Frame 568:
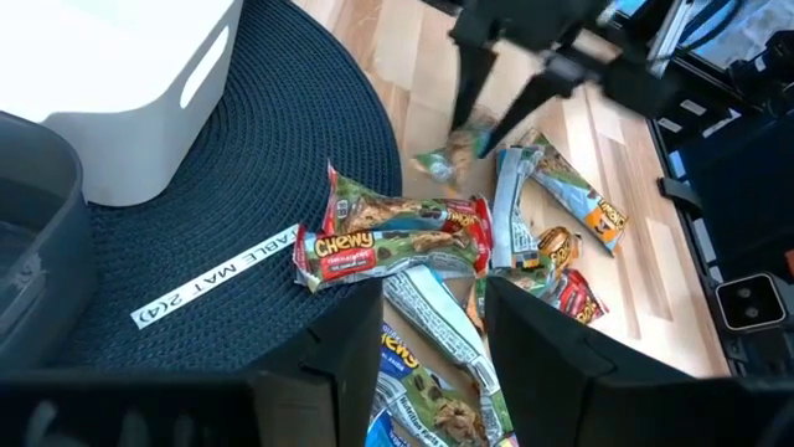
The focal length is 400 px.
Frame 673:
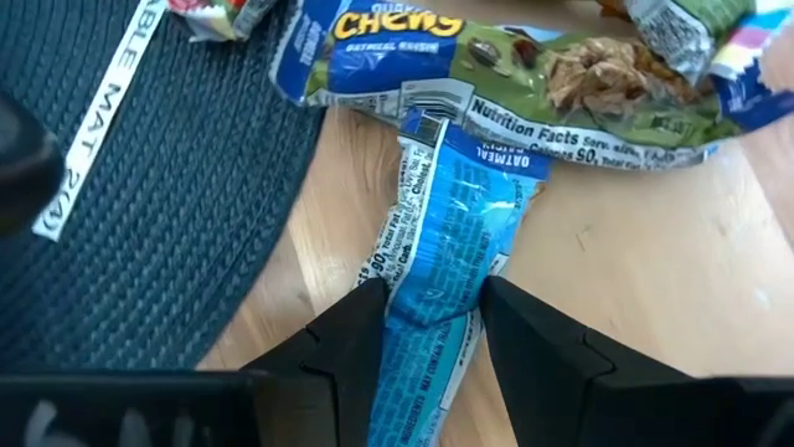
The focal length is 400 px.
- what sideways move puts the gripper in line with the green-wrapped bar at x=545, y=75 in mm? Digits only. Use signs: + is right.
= 25
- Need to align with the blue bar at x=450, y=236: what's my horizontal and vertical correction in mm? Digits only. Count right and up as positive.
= [3, 19]
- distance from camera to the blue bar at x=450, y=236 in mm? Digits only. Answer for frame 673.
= 101
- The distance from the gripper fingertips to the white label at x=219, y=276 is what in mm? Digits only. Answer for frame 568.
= 147
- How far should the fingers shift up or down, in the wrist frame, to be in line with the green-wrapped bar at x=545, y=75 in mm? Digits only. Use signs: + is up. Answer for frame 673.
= 57
